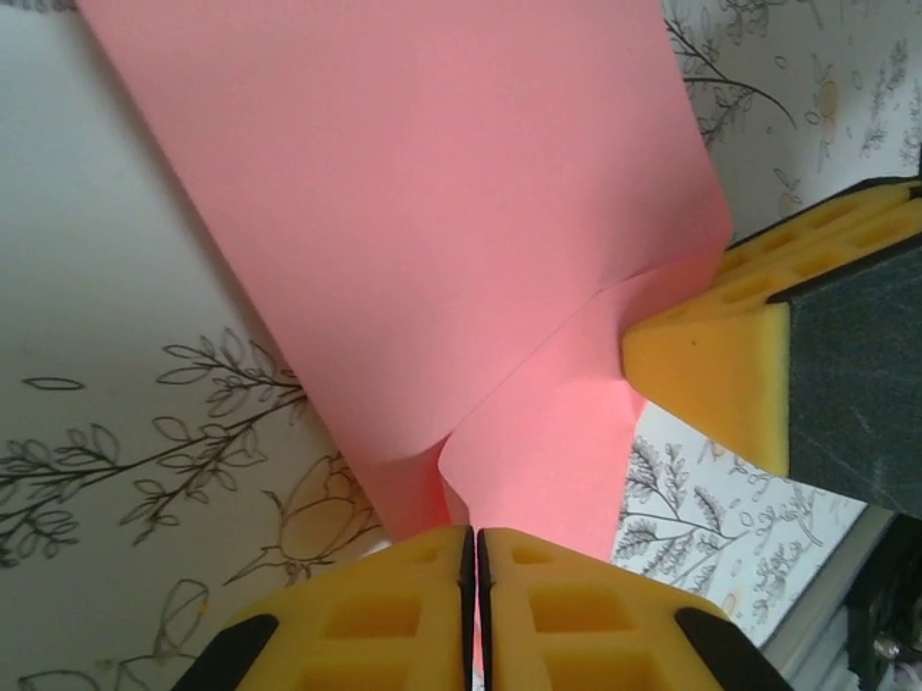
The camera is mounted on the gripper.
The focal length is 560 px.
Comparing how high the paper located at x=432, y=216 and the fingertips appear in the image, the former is higher.
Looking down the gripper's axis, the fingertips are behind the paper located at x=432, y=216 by 0.03 m.
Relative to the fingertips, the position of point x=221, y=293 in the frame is higher.
